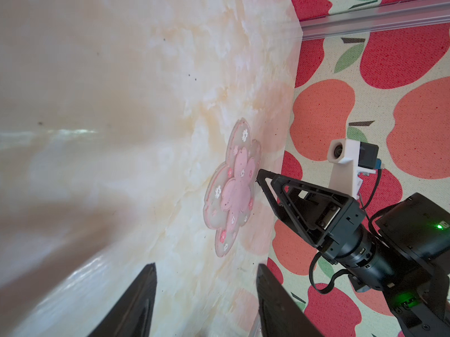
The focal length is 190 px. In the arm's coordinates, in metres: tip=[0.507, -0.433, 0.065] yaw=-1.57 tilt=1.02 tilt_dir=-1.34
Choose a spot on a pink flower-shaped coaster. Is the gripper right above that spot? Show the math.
Pink flower-shaped coaster: at (231, 187)
Spot straight below the gripper: (142, 241)
Error right in the picture ≈ 0.128 m
Error up in the picture ≈ -0.009 m (as if seen from straight overhead; perspective puts the point's pixel above the landing spot)
Picture right, in the arm's axes = (cos(yaw), sin(yaw)) = (cos(-1.57), sin(-1.57)) = (0.001, -1.000)
Picture up, in the arm's axes = (-sin(yaw), cos(yaw)) = (1.000, 0.001)
Move = error right · picture right + error up · picture up = 0.128 · (0.001, -1.000) + (-0.009) · (1.000, 0.001) = (-0.009, -0.128) m
New position = tip + move = (0.507, -0.433) + (-0.009, -0.128) = (0.498, -0.561) m
Length of the move = √((-0.009)² + (-0.128)²) = 0.128 m
Lined up (within 0.02 m)? 0.128 ≥ 0.02, so no
